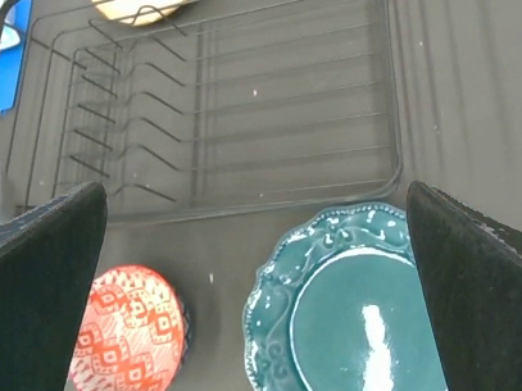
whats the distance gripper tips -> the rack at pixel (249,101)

36.9 cm

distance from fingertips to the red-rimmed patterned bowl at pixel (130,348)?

38.2 cm

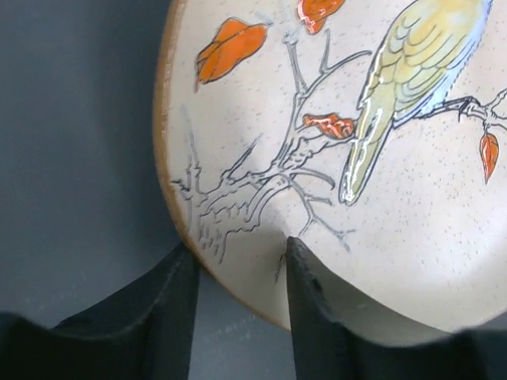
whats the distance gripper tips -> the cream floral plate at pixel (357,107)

7.1 cm

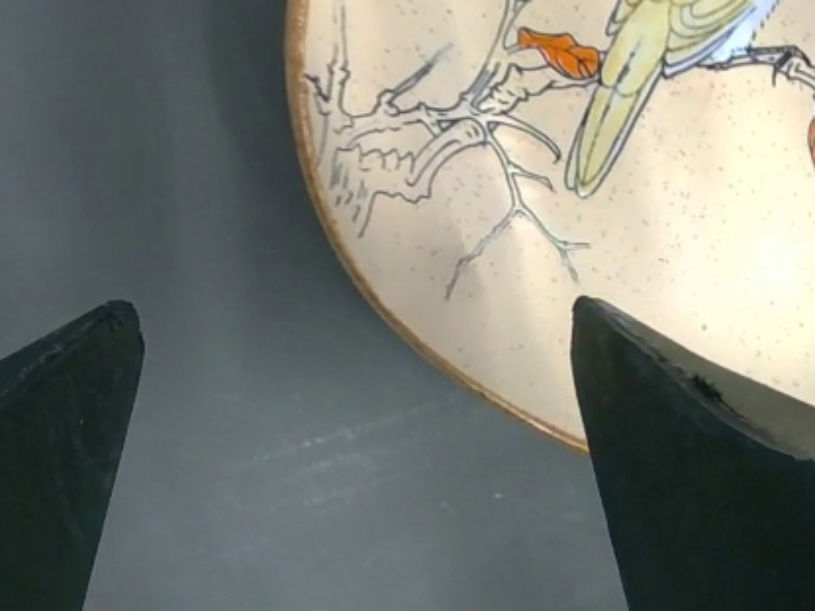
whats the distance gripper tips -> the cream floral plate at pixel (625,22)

9.4 cm

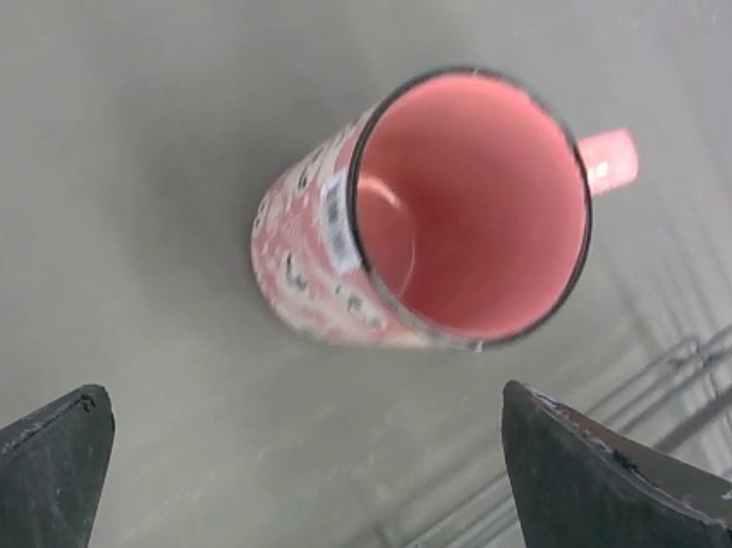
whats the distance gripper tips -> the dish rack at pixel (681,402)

31.6 cm

